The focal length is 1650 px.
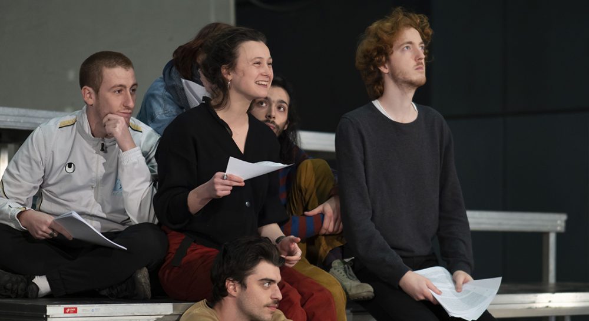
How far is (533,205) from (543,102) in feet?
2.56

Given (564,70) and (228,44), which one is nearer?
(228,44)

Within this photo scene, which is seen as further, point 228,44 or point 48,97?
point 48,97

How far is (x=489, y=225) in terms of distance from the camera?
27.8 ft

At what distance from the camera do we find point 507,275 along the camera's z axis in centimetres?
1263

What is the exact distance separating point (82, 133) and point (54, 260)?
1.78 ft

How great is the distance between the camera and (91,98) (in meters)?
5.71

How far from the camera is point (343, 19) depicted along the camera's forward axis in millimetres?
14469

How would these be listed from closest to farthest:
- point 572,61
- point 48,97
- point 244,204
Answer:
point 244,204, point 48,97, point 572,61

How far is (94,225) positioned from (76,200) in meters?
0.11

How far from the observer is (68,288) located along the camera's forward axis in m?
5.19

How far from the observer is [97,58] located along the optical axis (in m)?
5.75

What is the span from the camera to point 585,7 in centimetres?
1181

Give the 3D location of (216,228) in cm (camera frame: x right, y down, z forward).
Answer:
(-25, 22, 535)

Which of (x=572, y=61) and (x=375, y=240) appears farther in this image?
(x=572, y=61)

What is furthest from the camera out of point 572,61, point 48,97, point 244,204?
point 572,61

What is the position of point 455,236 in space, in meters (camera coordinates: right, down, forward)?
(0.58, 0.27, 5.97)

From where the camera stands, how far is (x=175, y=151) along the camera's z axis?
535 centimetres

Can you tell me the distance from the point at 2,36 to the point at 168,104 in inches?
103

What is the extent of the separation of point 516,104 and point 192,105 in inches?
261

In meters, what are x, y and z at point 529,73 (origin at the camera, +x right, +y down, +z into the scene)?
(1.78, -0.65, 12.48)

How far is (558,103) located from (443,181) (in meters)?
6.29

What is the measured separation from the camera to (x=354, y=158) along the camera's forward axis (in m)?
5.74
